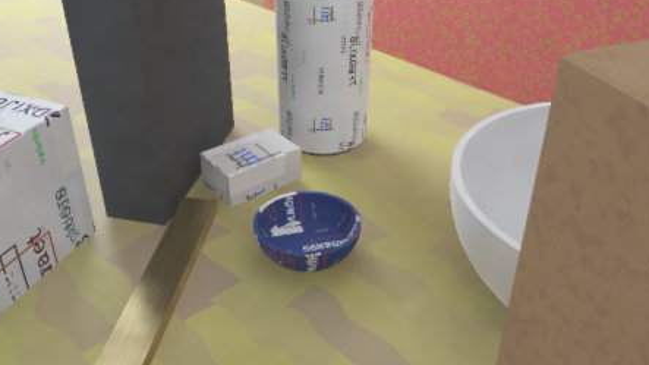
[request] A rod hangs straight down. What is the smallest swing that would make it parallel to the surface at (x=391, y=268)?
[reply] about 90 degrees
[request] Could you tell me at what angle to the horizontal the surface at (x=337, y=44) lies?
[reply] about 90 degrees
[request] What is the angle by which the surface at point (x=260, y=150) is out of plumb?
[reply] about 90 degrees
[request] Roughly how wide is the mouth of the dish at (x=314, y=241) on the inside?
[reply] about 2.2 in
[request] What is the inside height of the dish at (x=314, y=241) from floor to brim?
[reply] about 0.6 in
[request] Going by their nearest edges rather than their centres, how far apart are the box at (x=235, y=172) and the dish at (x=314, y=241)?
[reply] about 1.3 in
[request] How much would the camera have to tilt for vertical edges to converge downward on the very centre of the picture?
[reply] about 56 degrees
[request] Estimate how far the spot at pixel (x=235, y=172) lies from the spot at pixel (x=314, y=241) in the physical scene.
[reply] about 2.7 in
